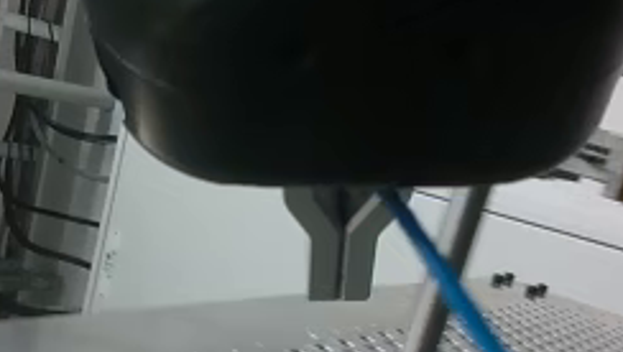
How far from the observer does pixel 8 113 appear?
1939 mm

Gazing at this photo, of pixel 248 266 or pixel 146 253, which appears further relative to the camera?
pixel 146 253

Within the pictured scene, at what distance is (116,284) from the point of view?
1.633 meters

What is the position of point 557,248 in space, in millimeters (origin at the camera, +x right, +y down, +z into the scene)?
(356, 106, 1133)

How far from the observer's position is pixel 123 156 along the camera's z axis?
164.2cm

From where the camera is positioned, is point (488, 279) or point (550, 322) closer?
point (550, 322)

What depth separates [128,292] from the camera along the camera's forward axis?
161.1cm

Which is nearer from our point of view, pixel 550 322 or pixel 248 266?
pixel 550 322

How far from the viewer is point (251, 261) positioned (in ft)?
4.713

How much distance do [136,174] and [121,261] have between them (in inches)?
7.44

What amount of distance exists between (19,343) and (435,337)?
0.136 metres

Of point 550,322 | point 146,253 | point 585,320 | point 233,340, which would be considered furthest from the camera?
point 146,253

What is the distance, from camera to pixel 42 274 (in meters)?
2.021

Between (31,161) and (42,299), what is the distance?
369 millimetres

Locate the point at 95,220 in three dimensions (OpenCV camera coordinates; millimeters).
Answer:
(-558, 115, 1985)

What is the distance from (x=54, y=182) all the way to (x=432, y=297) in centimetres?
193.3

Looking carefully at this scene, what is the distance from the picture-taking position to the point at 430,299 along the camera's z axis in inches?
9.16

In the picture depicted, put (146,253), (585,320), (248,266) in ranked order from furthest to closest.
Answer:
(146,253)
(248,266)
(585,320)

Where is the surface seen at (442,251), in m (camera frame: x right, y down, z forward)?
(0.039, 0.023, 0.232)

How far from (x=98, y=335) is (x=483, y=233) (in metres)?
0.980

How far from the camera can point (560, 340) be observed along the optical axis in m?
0.485

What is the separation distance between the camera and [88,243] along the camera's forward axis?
1.977 metres

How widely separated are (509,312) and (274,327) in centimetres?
24.8
